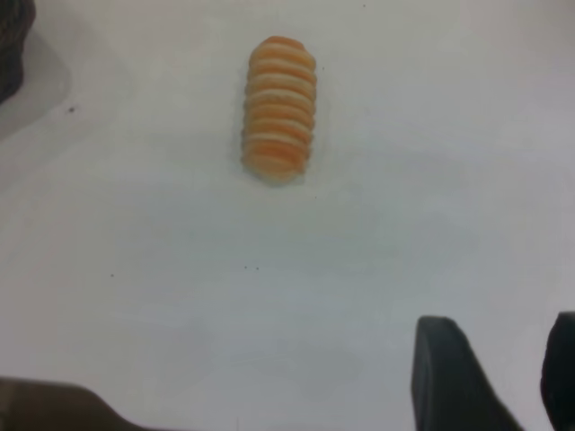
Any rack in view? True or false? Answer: False
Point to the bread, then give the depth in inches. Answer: 279,108, 18 in
